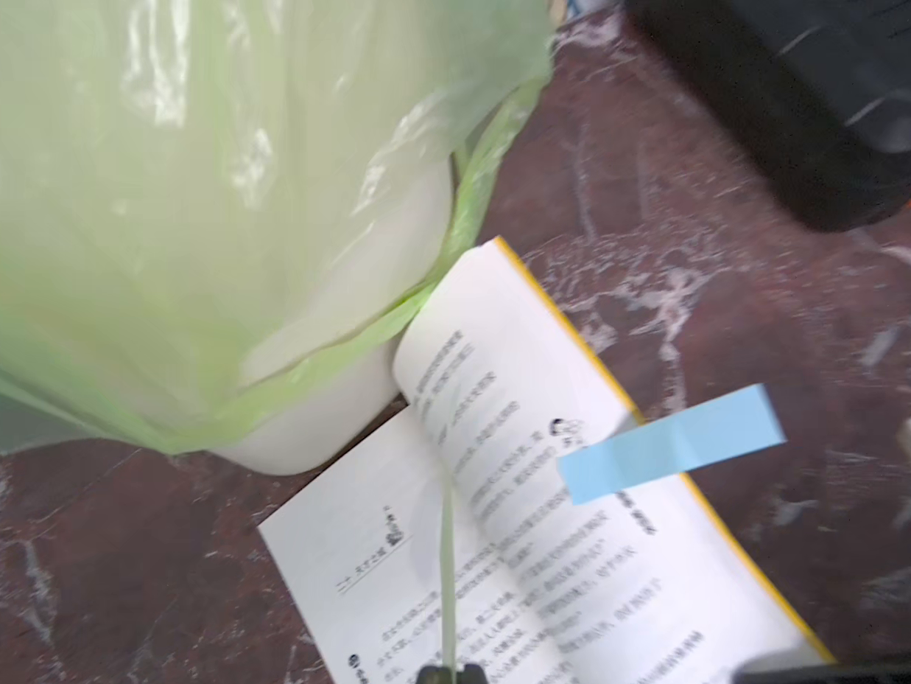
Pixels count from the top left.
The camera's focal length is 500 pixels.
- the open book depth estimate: 0.220 m.
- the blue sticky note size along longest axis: 0.075 m.
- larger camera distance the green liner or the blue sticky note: The blue sticky note.
